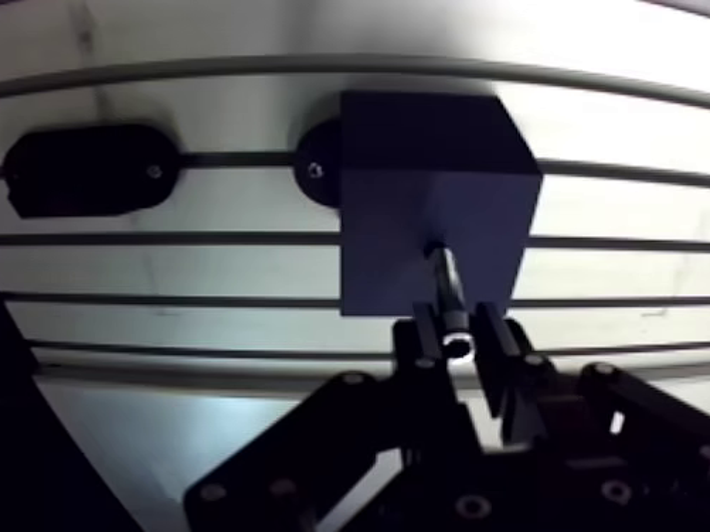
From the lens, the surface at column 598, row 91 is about 23.7 cm away.
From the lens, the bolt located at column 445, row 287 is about 17.9 cm away.
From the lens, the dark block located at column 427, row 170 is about 18.9 cm away.
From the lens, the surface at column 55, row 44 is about 21.5 cm away.
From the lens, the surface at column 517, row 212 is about 19.9 cm away.
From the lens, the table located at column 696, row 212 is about 28.3 cm away.
